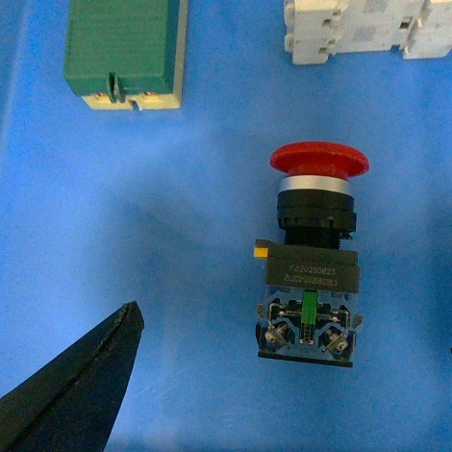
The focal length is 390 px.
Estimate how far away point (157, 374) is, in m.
0.16
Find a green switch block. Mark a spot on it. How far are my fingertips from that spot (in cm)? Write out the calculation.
Where the fingertips would meet: pixel (289, 308), depth ≈ 10.2 cm
Green switch block: pixel (126, 48), depth ≈ 15.6 cm
Ahead = object depth − fingertip depth = 15.6 − 10.2 = 5.4 cm
Right of the fingertips ≈ -6.2 cm
Down from the fingertips ≈ -9.4 cm
Distance = √(ahead² + right² + down²) = √(5.4² + (-6.2)² + (-9.4)²) = 12.5 cm
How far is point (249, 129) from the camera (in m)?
0.18
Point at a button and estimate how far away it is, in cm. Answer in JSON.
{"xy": [313, 250], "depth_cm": 13.1}
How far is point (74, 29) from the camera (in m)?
0.16
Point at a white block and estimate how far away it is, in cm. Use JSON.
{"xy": [381, 24], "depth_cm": 16.0}
